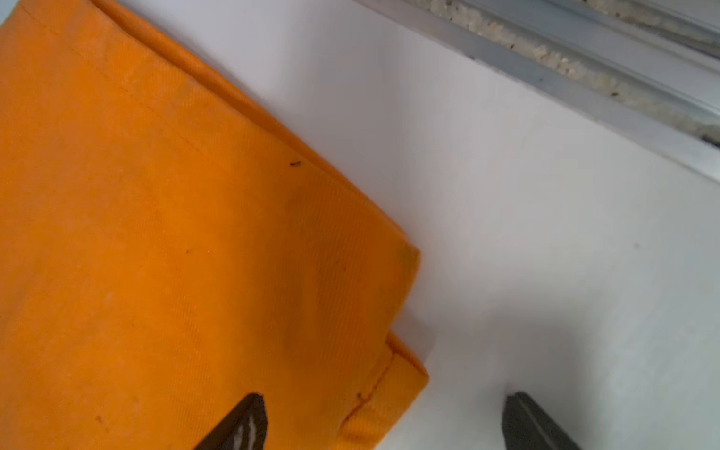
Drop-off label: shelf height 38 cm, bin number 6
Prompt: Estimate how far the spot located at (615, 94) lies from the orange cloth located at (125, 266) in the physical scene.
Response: roughly 20.9 centimeters

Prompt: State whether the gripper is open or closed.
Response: Open

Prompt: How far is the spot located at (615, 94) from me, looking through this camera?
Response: roughly 10.8 centimeters

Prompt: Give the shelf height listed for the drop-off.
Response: 38 cm

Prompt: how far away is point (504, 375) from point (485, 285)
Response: roughly 2.7 centimeters

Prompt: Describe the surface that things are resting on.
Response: A smooth white surface

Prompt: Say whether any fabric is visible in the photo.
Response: Yes, there is fabric in view.

